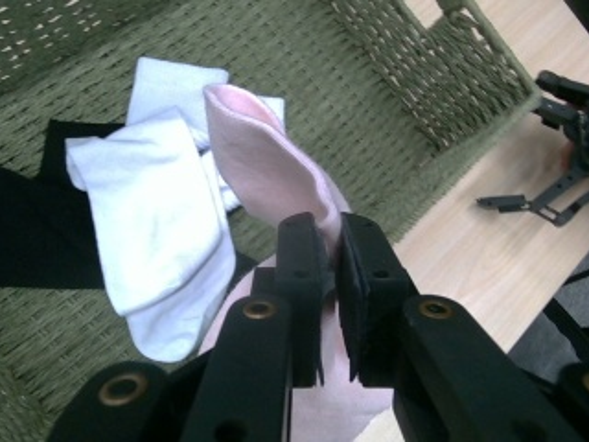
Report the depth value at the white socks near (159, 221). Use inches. The white socks near (159, 221) is at a depth of 10.6 inches.
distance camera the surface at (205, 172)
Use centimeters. The surface at (205, 172) appears at a camera distance of 28.5 centimeters.
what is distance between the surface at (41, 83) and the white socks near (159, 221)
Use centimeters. The segment joining the surface at (41, 83) and the white socks near (159, 221) has a length of 14.1 centimeters.
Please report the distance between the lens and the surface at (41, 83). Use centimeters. In this image, the depth of the surface at (41, 83) is roughly 28.9 centimeters.
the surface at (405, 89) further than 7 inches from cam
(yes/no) Yes
